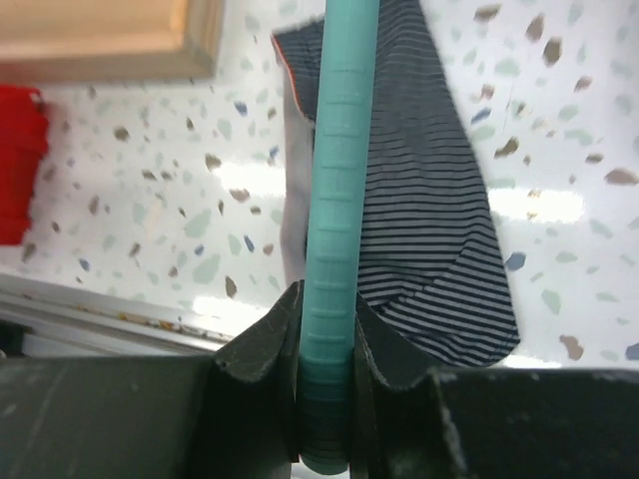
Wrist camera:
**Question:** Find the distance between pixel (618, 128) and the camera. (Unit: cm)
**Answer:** about 28.5 cm

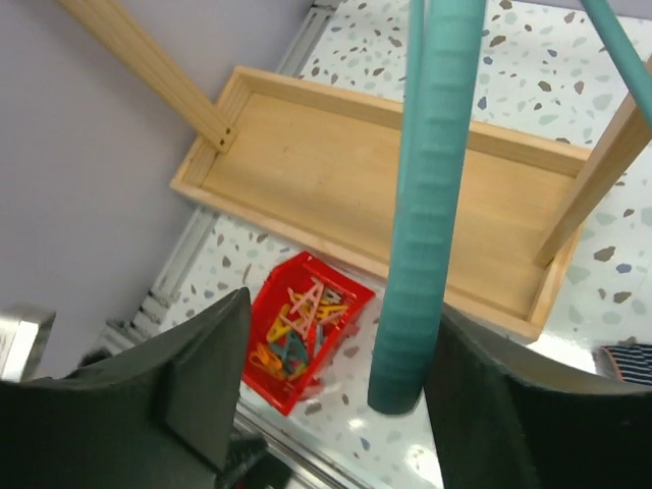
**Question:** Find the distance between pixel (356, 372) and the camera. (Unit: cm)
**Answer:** about 52.7 cm

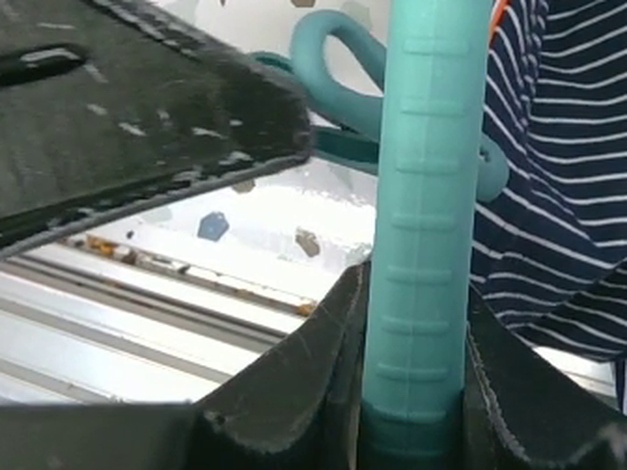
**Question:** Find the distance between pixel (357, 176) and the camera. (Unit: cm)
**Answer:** about 28.3 cm

